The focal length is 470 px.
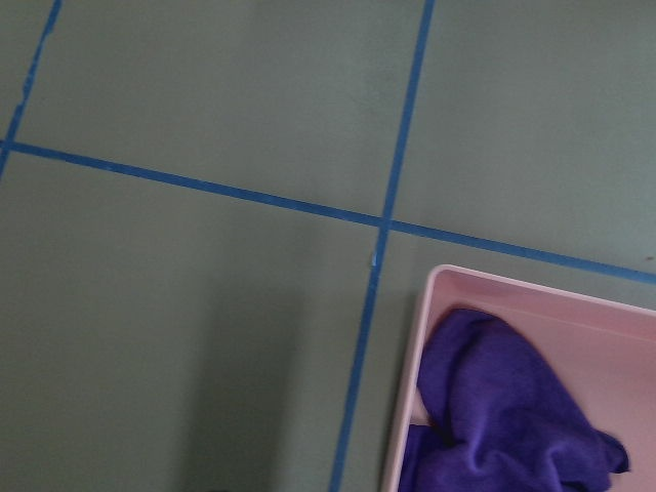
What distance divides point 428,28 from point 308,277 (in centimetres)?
29.4

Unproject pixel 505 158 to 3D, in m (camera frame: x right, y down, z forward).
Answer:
(0.180, -0.087, 0.481)

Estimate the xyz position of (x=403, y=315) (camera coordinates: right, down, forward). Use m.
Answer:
(0.072, 0.068, 0.451)

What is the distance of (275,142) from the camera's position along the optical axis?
0.480 m

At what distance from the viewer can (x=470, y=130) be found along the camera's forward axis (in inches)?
19.09

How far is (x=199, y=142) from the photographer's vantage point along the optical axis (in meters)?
0.479

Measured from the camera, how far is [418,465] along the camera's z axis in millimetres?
406

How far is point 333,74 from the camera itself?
0.493 meters

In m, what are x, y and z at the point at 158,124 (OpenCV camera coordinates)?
(-0.173, -0.122, 0.481)

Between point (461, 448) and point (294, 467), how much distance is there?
15.0cm

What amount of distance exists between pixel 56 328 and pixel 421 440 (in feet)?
1.161

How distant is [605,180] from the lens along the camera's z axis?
47.7 cm

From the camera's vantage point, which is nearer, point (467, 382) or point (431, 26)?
point (467, 382)

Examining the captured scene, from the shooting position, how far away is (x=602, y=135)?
1.593 feet

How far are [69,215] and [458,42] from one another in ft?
1.432

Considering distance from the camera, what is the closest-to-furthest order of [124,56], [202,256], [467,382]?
[467,382] < [202,256] < [124,56]

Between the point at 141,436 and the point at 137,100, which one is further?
the point at 137,100

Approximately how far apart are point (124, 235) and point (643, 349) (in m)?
0.509

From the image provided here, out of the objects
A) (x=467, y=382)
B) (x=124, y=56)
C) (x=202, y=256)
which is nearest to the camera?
(x=467, y=382)

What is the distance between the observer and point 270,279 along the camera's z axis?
0.458 m

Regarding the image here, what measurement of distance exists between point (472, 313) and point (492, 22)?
312mm

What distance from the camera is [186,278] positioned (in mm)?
457

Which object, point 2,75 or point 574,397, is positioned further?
point 2,75
